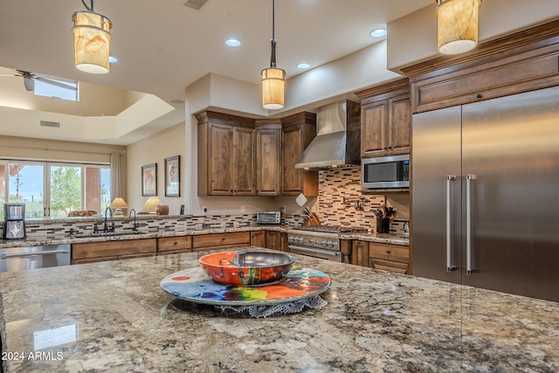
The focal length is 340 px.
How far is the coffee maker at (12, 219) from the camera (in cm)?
327.7
